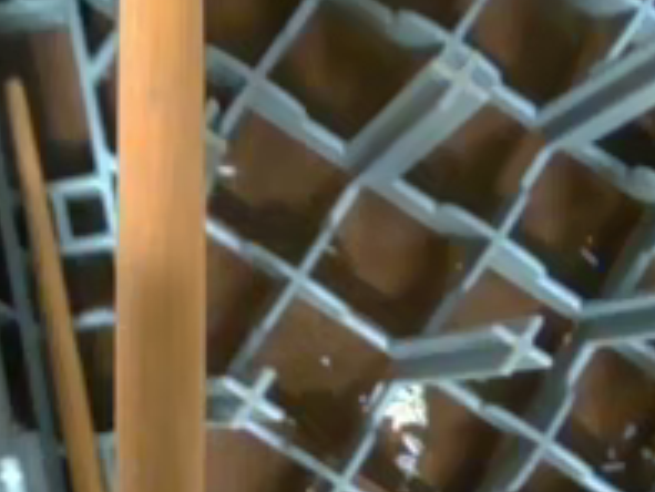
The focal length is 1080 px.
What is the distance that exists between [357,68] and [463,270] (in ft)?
0.209

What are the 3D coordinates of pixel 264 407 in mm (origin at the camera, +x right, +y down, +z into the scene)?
(-17, 42, 281)

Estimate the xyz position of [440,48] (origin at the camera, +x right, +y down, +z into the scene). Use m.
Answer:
(0.029, -0.052, 0.300)

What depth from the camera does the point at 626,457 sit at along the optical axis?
313 mm

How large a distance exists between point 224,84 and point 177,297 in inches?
8.40

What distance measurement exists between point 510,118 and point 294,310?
0.081m

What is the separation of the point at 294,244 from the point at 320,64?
51 millimetres

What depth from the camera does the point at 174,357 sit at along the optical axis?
91 mm

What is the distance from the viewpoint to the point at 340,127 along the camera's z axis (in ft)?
1.011

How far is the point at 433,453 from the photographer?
0.302m

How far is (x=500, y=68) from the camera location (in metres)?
0.314

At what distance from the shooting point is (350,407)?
29.7cm

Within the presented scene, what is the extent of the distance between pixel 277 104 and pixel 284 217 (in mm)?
31

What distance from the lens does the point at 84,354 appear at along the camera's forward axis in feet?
0.899

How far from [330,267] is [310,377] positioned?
0.102 ft

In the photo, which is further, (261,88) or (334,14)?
(334,14)

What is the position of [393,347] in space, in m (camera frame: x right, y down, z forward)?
(0.016, 0.026, 0.280)

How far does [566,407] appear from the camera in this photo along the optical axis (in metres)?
0.288

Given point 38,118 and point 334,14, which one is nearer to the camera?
point 38,118

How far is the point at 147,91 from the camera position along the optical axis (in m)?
0.095
